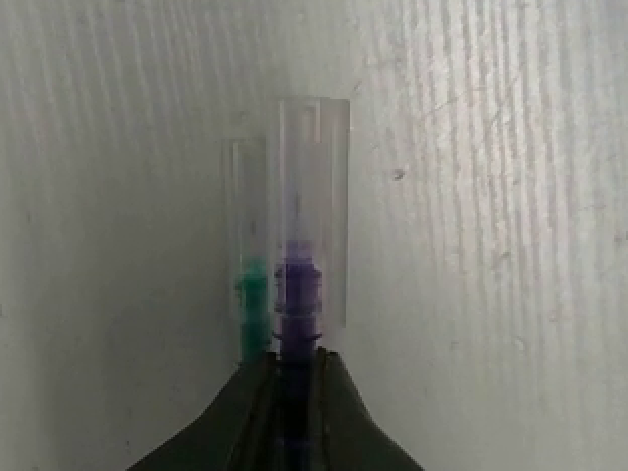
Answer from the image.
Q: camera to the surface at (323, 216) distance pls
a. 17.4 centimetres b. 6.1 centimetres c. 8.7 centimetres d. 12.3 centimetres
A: a.
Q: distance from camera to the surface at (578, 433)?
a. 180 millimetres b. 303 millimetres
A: a.
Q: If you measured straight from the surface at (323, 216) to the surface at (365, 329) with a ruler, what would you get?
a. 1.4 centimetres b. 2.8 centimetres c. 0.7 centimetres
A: b.
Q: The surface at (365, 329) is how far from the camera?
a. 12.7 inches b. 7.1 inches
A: b.
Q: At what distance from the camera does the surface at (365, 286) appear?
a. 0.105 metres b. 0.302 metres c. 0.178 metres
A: c.
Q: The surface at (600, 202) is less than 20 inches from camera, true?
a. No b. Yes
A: b.
